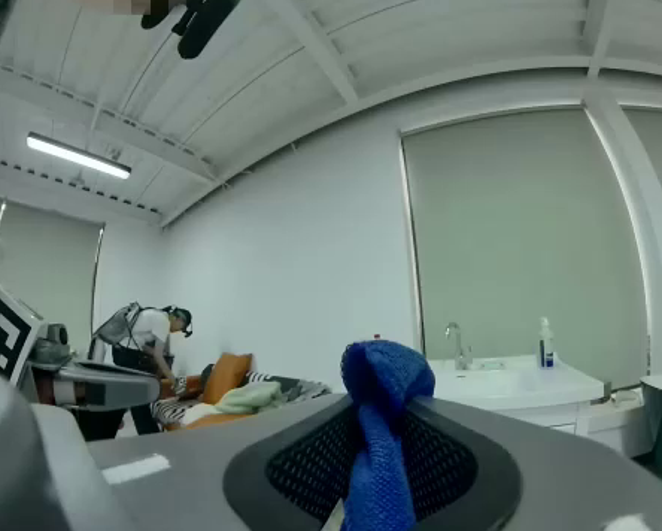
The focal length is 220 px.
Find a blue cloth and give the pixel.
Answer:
(382,406)

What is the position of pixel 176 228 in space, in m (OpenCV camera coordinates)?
(-2.535, -0.606, 3.460)

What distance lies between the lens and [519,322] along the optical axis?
39.61 inches

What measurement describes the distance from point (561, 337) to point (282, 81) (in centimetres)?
268.5

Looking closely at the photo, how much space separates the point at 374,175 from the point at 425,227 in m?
0.540

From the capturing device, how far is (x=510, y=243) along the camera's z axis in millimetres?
1110

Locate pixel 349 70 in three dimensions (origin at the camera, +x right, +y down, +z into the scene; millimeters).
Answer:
(77, -1483, 1434)

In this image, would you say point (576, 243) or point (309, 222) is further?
point (309, 222)

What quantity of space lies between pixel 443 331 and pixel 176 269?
3.598m

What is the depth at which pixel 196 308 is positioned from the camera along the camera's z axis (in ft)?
8.659

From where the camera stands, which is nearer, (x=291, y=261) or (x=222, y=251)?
(x=291, y=261)

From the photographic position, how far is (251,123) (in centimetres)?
199.9

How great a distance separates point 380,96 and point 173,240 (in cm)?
361.4

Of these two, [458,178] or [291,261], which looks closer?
[458,178]

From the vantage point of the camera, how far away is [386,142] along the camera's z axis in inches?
62.38

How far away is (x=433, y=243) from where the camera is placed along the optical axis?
1.394 meters

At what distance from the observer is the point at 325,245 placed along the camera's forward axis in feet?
5.542

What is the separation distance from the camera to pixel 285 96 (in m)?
1.712
